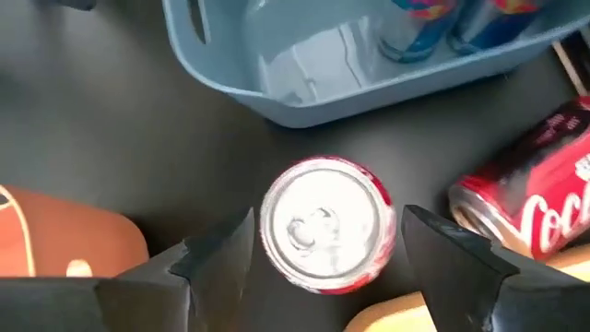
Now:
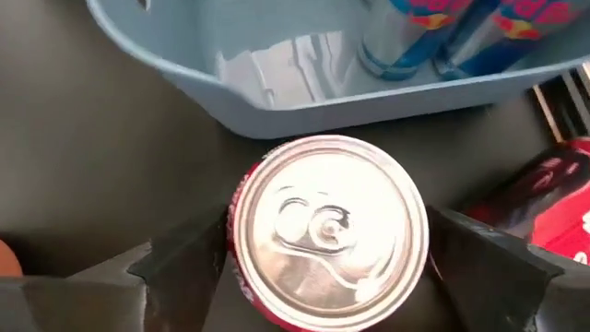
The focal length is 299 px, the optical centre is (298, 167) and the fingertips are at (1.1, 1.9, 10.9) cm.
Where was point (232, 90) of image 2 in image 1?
[273, 99]
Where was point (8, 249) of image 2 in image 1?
[135, 227]
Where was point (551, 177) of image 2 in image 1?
[553, 133]
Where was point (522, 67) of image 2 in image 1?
[535, 32]
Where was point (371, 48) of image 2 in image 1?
[386, 39]
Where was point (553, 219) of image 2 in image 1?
[551, 170]
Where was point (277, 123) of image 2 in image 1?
[315, 114]
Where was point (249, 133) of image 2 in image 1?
[293, 125]
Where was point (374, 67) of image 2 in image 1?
[392, 54]
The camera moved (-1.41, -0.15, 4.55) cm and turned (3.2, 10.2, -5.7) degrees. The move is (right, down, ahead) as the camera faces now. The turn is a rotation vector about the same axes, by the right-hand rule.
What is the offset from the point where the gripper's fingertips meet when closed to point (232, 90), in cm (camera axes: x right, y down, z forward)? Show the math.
Same point in image 1: (273, 99)
Lens distortion: small
Without the rotation = (273, 99) rotated by (-3.2, -10.2, 5.7) degrees = (225, 110)
Parallax in y = 110 - 90 = 20 px
Pixels from centre = 110 - 167 = -57 px
Depth = (focal length * move down - pixels from centre * move ahead) / parallax = (299 * (-0.15) - (-57) * 4.55) / 20 = (-44.85 - (-259.35)) / 20 = 214.5 / 20 = 10.7 cm
Right of the camera = (x - centre x) * depth / focal length = (232 - 298) * 10.7 / 299 = -2.4 cm
Down from the camera = (y - centre y) * depth / focal length = (90 - 167) * 10.7 / 299 = -2.8 cm
Offset = (right, down, depth) - fingertips = (-2.4, -2.8, 10.7) - (1.1, 1.9, 10.9) = (-3.5, -4.7, -0.2) cm
If I closed now, would that point be between the fingertips? no
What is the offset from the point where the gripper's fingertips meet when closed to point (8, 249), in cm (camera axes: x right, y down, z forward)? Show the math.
Same point in image 1: (135, 227)
Lens distortion: small
Without the rotation = (135, 227) rotated by (-3.2, -10.2, 5.7) degrees = (48, 232)
Parallax in x = 48 - 8 = 40 px
Pixels from centre = 48 - 298 = -250 px
Depth = (focal length * move right - pixels from centre * move ahead) / parallax = (299 * (-1.41) - (-250) * 4.55) / 40 = (-421.59 - (-1137.5)) / 40 = 715.91 / 40 = 17.9 cm
Right of the camera: about -17.6 cm
Down from the camera: about 5.0 cm
Offset = (right, down, depth) - fingertips = (-17.6, 5.0, 17.9) - (1.1, 1.9, 10.9) = (-18.7, 3.1, 7.0) cm
If I closed now, would that point be between the fingertips? no
